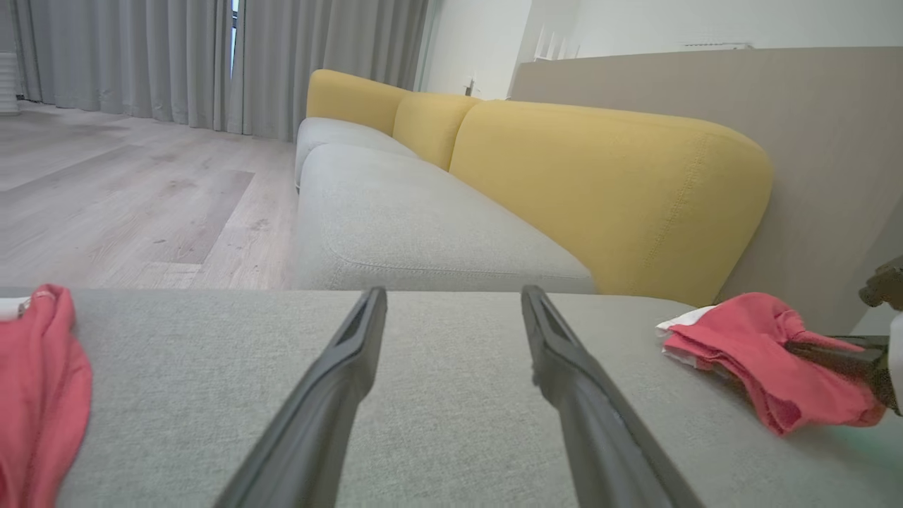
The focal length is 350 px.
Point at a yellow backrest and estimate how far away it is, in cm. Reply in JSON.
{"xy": [640, 185], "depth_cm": 69.9}
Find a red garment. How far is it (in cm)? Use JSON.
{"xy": [801, 394], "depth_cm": 27.9}
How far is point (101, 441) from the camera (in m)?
0.152
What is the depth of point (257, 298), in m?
0.307
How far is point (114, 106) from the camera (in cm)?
256.3
